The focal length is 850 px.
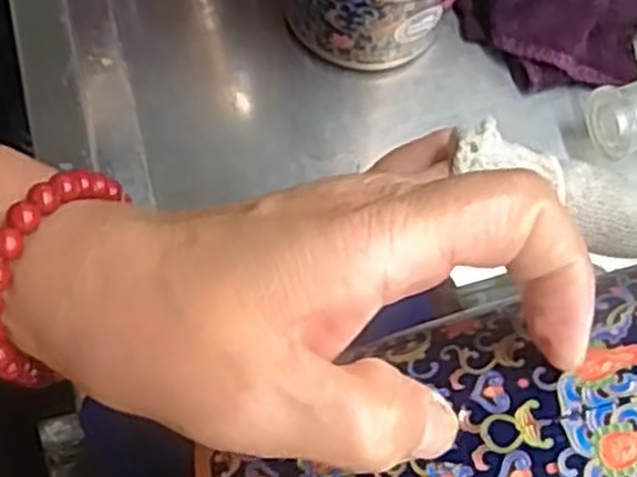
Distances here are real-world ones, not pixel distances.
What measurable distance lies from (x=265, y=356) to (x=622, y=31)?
286 millimetres

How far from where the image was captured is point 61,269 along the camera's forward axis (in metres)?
0.193

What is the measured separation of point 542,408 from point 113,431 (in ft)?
0.550

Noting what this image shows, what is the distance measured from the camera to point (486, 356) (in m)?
0.215

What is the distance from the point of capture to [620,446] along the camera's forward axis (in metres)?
0.196

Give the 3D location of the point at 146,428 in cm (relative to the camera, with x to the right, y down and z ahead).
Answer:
(-6.3, 7.0, 30.7)

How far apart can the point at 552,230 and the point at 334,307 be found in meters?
0.053

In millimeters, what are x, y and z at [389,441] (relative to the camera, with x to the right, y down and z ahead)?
(15, 44, 178)

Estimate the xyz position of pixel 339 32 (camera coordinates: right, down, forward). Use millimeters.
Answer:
(9, -84, 357)

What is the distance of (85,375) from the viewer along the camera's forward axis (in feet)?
0.620

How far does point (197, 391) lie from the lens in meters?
0.174

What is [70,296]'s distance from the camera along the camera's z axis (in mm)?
189

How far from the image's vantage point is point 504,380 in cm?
20.9

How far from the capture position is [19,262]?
20.0cm

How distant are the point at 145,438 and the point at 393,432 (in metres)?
0.153

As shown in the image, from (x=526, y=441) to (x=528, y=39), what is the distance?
230 mm

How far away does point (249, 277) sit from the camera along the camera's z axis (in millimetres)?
180
